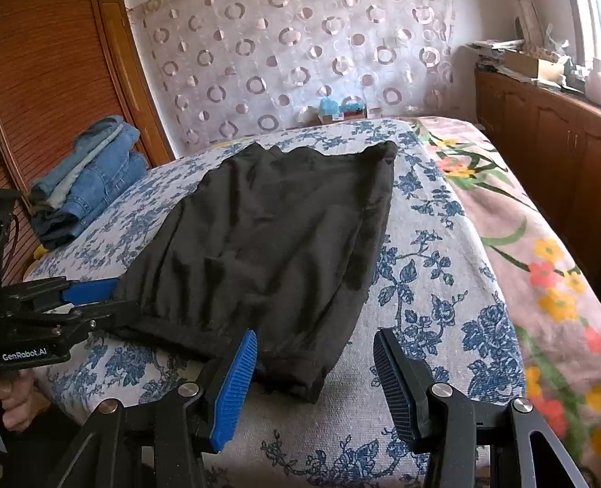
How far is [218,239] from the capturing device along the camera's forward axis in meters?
0.230

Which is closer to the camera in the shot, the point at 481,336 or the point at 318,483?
the point at 318,483

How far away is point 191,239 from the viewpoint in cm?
23.5

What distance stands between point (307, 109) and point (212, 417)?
215.9cm

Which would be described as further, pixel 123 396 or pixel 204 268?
pixel 204 268

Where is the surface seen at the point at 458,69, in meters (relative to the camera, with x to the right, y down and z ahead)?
(1.064, -1.243, 1.552)

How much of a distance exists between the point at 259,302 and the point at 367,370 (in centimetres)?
7.3

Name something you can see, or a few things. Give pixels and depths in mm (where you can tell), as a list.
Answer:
- wooden wardrobe (40, 88)
- floral sheet (525, 236): 508 mm
- pants (271, 236): 216 mm

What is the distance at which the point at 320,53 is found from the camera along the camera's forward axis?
1.706 metres

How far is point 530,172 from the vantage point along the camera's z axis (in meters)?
1.180

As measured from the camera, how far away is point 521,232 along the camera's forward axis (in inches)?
20.44

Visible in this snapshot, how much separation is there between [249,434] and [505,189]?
838mm

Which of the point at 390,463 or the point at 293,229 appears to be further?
the point at 293,229

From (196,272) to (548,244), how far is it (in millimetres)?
676

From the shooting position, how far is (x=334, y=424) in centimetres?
11.2

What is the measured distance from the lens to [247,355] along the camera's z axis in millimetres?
103

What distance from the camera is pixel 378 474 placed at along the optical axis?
0.091 m

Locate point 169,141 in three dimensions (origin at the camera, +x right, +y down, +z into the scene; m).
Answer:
(-1.109, -0.885, 2.217)
